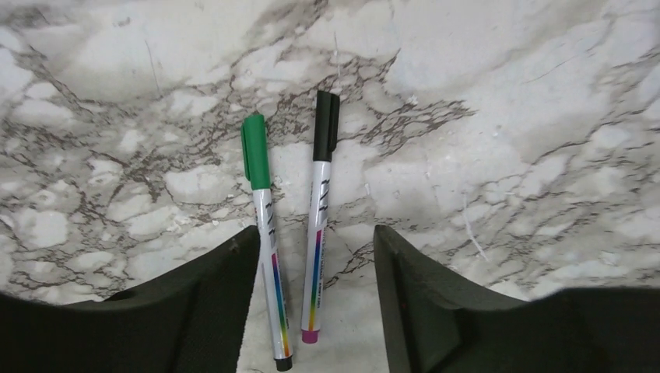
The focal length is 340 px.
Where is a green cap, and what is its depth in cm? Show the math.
Position in the image: (255, 150)
Edge pixels: (251, 114), (258, 189)
Apparent size = √((258 − 251)² + (189 − 114)²) = 75 px
True size ≈ 4.2 cm
Depth = focal length × true size ÷ apparent size = 340 × 4.2 ÷ 75 = 19.0 cm
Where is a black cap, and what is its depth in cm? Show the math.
Position in the image: (326, 124)
Edge pixels: (323, 161), (328, 92)
Apparent size = √((328 − 323)² + (161 − 92)²) = 69 px
True size ≈ 3.9 cm
Depth = focal length × true size ÷ apparent size = 340 × 3.9 ÷ 69 = 19.2 cm
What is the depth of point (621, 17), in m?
0.204
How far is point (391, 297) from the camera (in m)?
0.110
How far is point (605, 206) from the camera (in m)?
0.197
